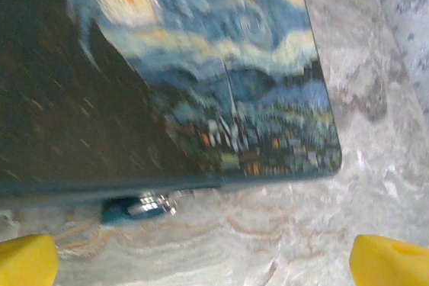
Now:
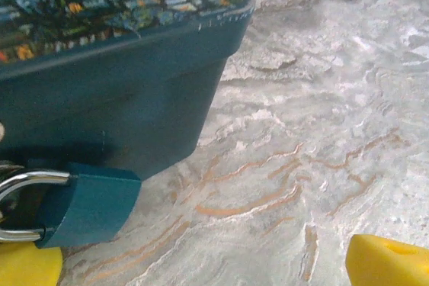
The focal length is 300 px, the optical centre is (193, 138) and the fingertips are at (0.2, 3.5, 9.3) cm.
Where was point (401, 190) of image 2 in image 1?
[327, 268]
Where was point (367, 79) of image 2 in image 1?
[349, 187]
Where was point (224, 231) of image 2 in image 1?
[234, 239]
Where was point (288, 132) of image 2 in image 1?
[291, 197]
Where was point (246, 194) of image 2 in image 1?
[254, 223]
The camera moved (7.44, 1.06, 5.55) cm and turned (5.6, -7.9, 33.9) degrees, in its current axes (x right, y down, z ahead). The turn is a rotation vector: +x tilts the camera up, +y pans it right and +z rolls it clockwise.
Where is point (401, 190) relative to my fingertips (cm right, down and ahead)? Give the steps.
Same point in image 1: (327, 268)
Lens distortion: small
Without the rotation = (327, 268) rotated by (-5.6, 7.9, -33.9) degrees = (452, 192)
Parallax in x = 452 - 401 = 51 px
Pixels from centre = 452 - 193 = 259 px
Depth = (focal length * move right - pixels from centre * move ahead) / parallax = (300 * 7.44 - 259 * 5.55) / 51 = (2232 - 1437.45) / 51 = 794.55 / 51 = 15.6 cm
Right of the camera ≈ 11.0 cm
Down from the camera ≈ 2.7 cm
From the fingertips = (right, down, depth) - fingertips = (11.0, 2.7, 15.6) - (0.2, 3.5, 9.3) = (10.8, -0.8, 6.3) cm
Between the fingers? no
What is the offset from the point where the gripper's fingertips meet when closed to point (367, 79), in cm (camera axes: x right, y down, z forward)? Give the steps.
Same point in image 1: (349, 187)
Lens distortion: small
Without the rotation = (349, 187) rotated by (-5.6, 7.9, -33.9) degrees = (415, 103)
Parallax in x = 415 - 367 = 48 px
Pixels from centre = 415 - 193 = 222 px
Depth = (focal length * move right - pixels from centre * move ahead) / parallax = (300 * 7.44 - 222 * 5.55) / 48 = (2232 - 1232.1) / 48 = 999.9 / 48 = 20.8 cm
Right of the camera ≈ 12.2 cm
Down from the camera ≈ -4.2 cm
From the fingertips = (right, down, depth) - fingertips = (12.2, -4.2, 20.8) - (0.2, 3.5, 9.3) = (12.0, -7.7, 11.5) cm
Between the fingers? no
